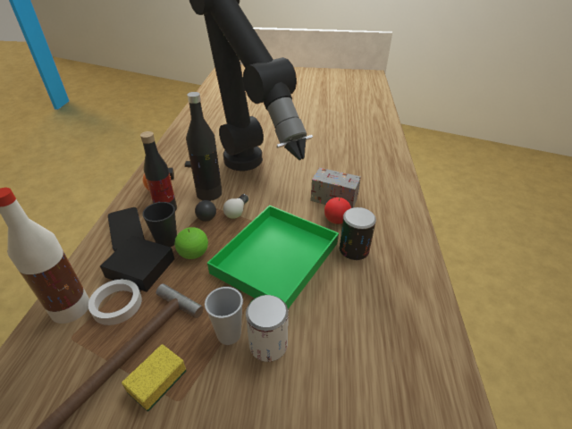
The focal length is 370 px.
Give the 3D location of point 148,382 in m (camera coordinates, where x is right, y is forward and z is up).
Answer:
(-0.230, 0.612, -0.282)

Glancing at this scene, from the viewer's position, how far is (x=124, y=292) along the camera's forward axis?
2.636ft

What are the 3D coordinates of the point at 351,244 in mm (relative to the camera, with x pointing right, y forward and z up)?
(152, 848, -69)

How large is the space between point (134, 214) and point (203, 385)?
1.749ft

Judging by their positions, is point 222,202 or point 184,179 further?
point 184,179

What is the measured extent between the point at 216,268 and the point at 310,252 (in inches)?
9.11

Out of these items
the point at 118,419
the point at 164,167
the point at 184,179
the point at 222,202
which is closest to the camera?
the point at 118,419

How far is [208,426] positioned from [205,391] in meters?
0.058

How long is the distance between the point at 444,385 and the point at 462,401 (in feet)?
0.115

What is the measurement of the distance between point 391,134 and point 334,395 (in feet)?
3.337

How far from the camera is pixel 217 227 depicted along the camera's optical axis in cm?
97.0

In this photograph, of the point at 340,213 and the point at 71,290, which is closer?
the point at 71,290

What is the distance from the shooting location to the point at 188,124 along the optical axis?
4.715 ft

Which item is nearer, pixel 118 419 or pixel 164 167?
pixel 118 419

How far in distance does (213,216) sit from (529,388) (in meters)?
1.405

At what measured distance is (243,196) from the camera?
1.013m

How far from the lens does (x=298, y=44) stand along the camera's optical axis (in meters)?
1.902

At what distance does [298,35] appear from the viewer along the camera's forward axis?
1.875 meters

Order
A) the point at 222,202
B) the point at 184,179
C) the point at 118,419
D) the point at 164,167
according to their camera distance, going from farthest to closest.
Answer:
the point at 184,179
the point at 222,202
the point at 164,167
the point at 118,419

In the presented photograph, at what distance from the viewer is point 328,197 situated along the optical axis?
3.369ft

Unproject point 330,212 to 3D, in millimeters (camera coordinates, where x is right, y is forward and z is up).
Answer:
(115, 948, 6)

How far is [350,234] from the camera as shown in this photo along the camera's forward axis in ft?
2.730

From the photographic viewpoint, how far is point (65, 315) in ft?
2.394
